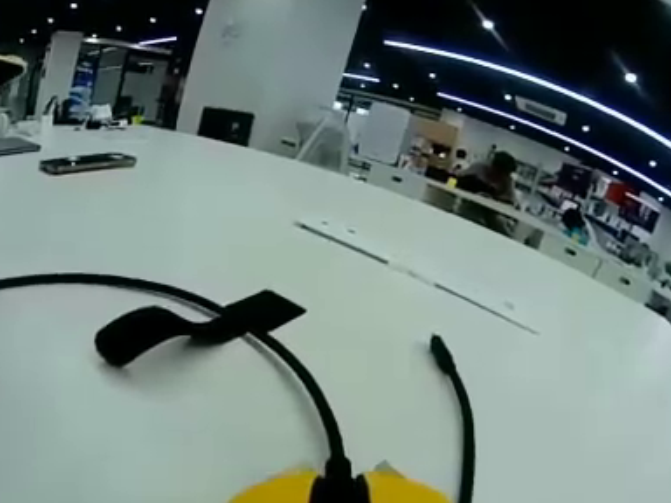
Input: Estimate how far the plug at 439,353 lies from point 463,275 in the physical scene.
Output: About 22.6 cm
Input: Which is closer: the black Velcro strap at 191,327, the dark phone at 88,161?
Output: The black Velcro strap
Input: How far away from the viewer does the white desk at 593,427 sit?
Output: About 18.6 cm
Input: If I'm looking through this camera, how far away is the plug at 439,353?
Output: About 22.2 cm
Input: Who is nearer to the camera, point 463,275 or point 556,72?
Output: Point 463,275
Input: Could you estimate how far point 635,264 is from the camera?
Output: About 214.9 cm
